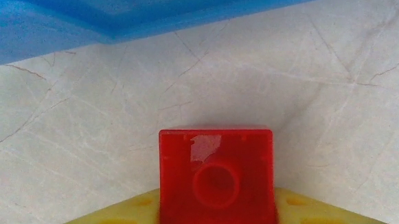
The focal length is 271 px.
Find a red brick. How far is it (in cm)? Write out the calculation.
Location: (216, 186)
Edge pixels: (160, 188), (273, 188)
Size in the image = 273 - 160 = 113 px
Actual size: about 3.2 cm
Depth = focal length * actual size / size in the image = 271 * 3.2 / 113 = 7.7 cm
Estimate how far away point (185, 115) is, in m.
0.10
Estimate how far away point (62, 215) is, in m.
0.11
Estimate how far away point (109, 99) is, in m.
0.11
